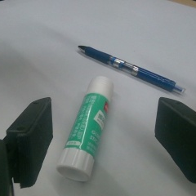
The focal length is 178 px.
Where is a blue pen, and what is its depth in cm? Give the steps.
Pixel: (132, 69)
Edges: (79, 46), (183, 91)
Size in pixels = sqrt((183 - 79)**2 + (91 - 46)**2) = 113 px
True size ~ 14.5 cm
Depth = focal length * true size / size in pixels = 178 * 14.5 / 113 = 22.8 cm
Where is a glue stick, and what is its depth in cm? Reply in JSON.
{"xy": [87, 126], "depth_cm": 14.0}
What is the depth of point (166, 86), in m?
0.195
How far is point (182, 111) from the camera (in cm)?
8.2
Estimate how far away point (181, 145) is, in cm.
8.0
